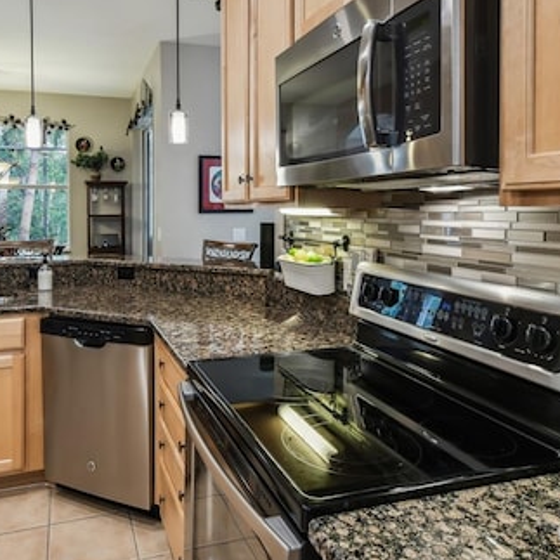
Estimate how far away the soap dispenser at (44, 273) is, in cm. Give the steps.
Edges: (45, 256), (46, 291)
True size ≈ 18.8 cm
Size in the image = √((46 - 45)² + (291 - 256)²) = 35 px
Focal length ≈ 530 px
Distance = focal length · true size / size in the image = 530 · 18.8 / 35 = 284.7 cm
